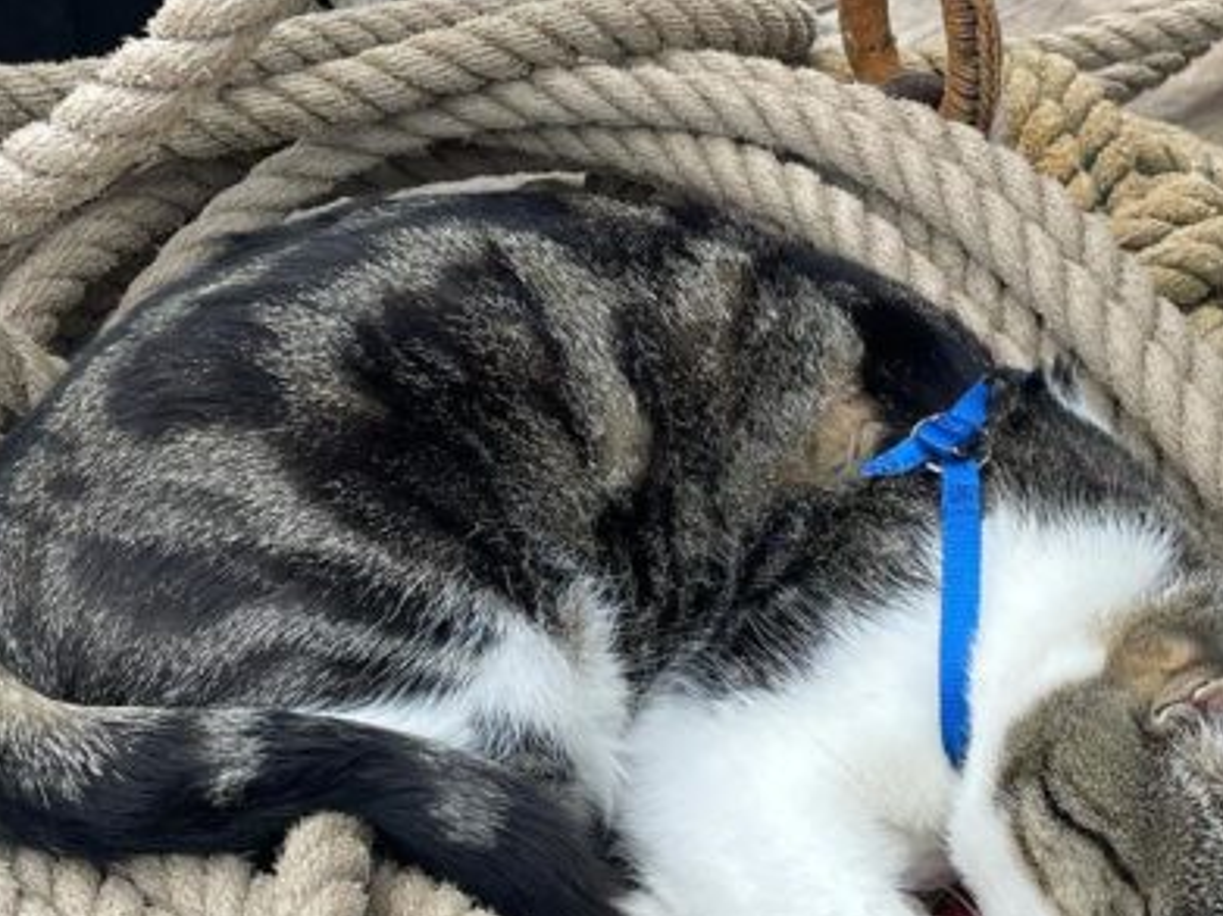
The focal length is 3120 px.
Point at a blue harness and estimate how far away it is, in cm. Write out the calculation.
Pixel: (961, 542)
Edge pixels: (955, 398), (961, 764)
Apparent span = √((961 - 955)² + (764 - 398)²) = 366 px
Actual span ≈ 10.8 cm
Depth = focal length × actual span / apparent span = 3120 × 10.8 / 366 = 92.1 cm
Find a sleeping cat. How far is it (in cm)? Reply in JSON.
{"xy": [617, 626], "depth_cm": 92.2}
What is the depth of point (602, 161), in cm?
102.7
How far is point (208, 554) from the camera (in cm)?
82.7
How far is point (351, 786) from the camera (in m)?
0.80
